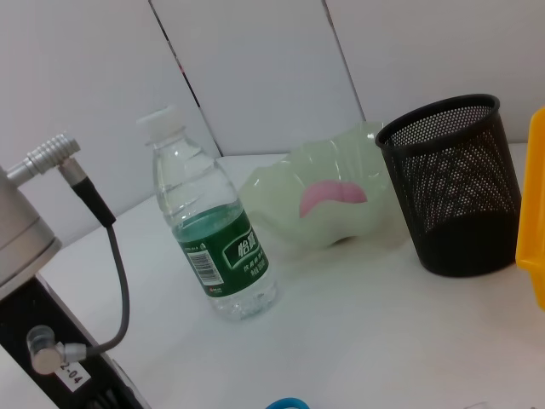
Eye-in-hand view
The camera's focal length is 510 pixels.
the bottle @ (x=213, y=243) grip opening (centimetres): 5.8
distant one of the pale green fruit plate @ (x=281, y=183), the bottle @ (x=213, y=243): pale green fruit plate
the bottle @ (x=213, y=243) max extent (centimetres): 17.6
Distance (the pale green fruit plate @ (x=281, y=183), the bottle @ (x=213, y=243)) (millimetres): 201
